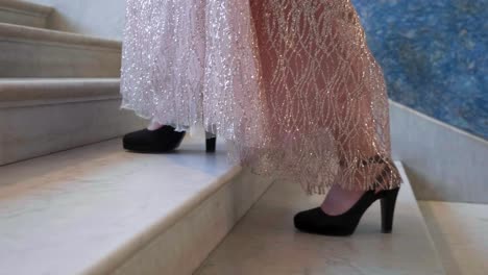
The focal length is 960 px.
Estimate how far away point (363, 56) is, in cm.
199.9
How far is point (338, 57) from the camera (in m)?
1.98
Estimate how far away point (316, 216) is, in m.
2.11
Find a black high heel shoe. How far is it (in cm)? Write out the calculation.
Position in the image: (352, 214)
Endpoints: (298, 229), (397, 194)
Size in the image = √((397 - 298)² + (229 - 194)²) = 105 px
Physical size ≈ 23.0 cm
Distance = focal length × physical size / size in the image = 960 × 23.0 / 105 = 210.3 cm
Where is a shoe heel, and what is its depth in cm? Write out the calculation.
Position in the image: (388, 209)
Endpoints: (385, 232), (391, 190)
Size in the image = √((391 - 385)² + (232 - 190)²) = 42 px
Physical size ≈ 9.5 cm
Distance = focal length × physical size / size in the image = 960 × 9.5 / 42 = 217.1 cm
